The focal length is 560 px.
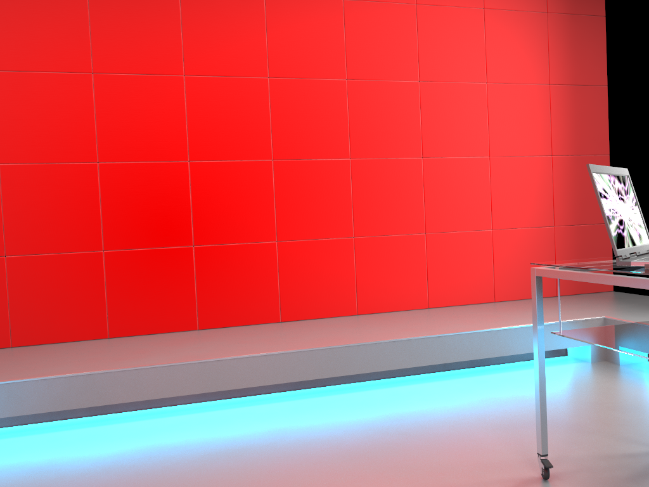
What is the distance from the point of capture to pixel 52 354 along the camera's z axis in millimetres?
2856

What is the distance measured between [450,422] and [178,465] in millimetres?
1095

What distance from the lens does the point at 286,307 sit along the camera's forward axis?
11.4 ft

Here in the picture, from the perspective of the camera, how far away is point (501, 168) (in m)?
3.86

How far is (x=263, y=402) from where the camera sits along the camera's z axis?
271cm

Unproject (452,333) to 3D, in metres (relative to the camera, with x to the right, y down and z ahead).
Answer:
(0.66, 0.47, 2.90)

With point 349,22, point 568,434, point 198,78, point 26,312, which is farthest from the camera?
point 349,22

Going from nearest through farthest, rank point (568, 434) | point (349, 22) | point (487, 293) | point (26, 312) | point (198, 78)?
point (568, 434)
point (26, 312)
point (198, 78)
point (349, 22)
point (487, 293)

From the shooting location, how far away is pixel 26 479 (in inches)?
77.7

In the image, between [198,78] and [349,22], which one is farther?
[349,22]

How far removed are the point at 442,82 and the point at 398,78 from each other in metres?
0.31

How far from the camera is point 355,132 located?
3.58 m

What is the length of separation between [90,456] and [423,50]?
9.90 ft

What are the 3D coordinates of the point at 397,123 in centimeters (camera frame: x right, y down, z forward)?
(48, -78, 365)

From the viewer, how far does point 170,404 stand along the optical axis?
2724mm

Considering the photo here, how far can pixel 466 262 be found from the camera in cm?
381

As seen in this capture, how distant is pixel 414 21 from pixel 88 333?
2.79 meters

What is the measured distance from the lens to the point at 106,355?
2.77 metres

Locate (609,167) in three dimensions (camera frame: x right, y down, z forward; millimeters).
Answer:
(837, -224, 1651)

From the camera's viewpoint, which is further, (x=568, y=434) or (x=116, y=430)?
(x=116, y=430)

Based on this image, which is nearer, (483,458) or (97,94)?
(483,458)

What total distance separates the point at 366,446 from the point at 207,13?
2.57 metres

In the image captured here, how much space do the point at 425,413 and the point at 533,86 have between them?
256 cm
